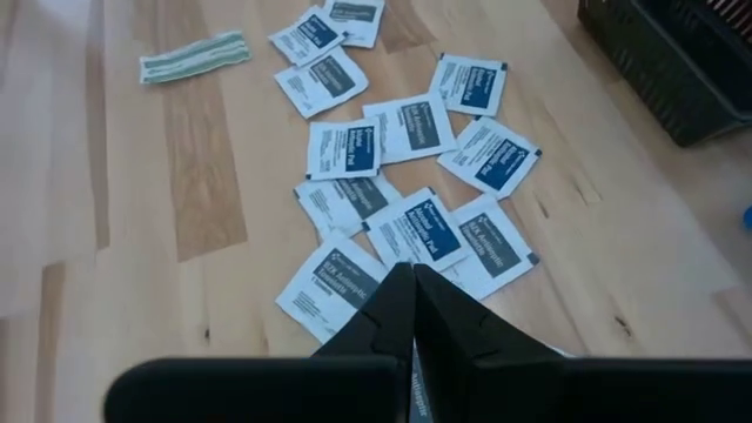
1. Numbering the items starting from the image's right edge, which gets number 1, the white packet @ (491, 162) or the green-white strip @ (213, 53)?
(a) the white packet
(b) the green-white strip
(a)
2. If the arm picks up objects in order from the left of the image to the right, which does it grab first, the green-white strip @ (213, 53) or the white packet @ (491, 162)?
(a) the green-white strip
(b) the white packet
(a)
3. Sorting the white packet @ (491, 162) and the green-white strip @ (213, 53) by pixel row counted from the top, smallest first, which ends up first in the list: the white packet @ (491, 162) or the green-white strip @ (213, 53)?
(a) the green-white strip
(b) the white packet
(a)
